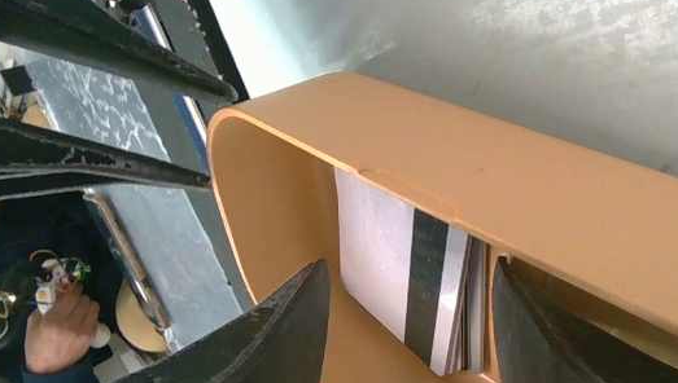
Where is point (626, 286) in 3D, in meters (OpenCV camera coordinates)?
(0.040, 0.013, 0.072)

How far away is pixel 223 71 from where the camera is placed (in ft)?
0.834

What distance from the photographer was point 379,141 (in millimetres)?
120

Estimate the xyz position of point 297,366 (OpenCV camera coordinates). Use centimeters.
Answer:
(-0.7, 3.3, 10.4)

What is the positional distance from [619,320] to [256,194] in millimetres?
112

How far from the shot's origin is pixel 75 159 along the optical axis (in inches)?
6.36

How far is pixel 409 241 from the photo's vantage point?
0.525 ft

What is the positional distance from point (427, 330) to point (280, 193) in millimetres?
64

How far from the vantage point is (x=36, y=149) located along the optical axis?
155 millimetres

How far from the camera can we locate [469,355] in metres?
0.168

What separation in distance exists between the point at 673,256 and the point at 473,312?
0.087 metres

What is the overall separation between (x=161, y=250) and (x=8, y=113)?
440 mm

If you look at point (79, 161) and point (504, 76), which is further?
point (79, 161)

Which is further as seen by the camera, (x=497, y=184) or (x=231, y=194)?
(x=231, y=194)

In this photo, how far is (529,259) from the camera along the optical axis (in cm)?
8.1

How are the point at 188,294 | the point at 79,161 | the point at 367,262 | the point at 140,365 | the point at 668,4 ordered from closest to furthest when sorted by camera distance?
the point at 668,4 → the point at 79,161 → the point at 367,262 → the point at 188,294 → the point at 140,365

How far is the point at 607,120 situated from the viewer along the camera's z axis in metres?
0.109

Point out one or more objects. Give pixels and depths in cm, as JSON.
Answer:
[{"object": "oval orange tray", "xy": [639, 236], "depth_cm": 8.0}]
